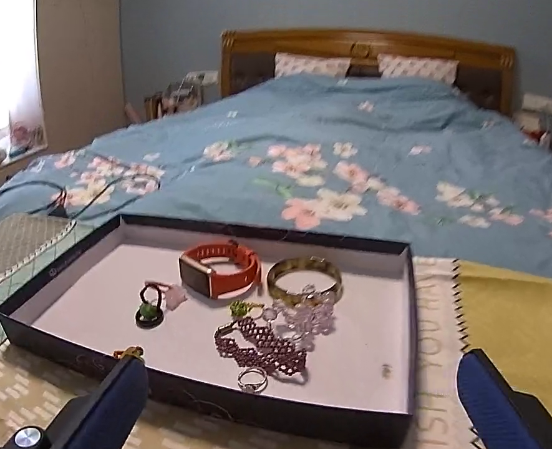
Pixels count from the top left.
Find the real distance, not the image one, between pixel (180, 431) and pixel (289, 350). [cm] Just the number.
8.8
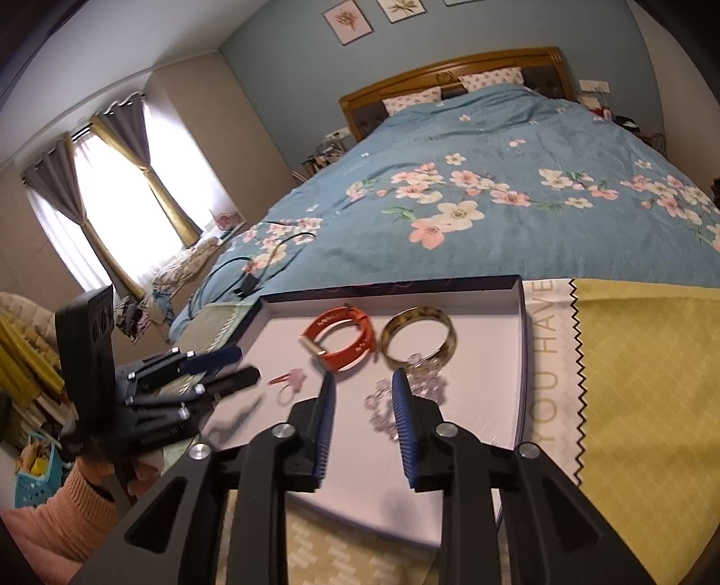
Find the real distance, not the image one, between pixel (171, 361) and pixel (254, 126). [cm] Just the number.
289.3
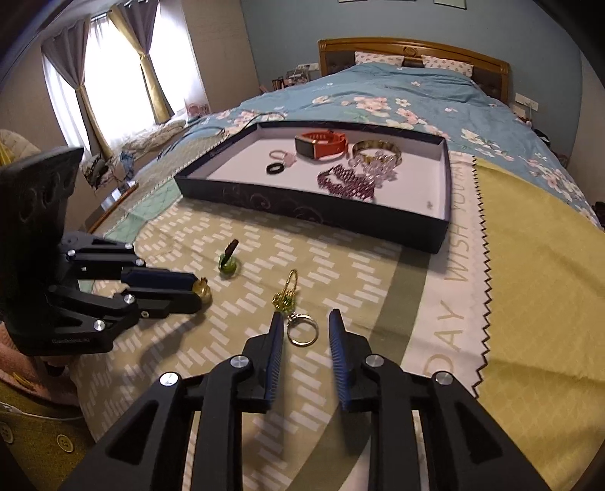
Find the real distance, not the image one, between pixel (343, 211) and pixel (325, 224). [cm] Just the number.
2.4
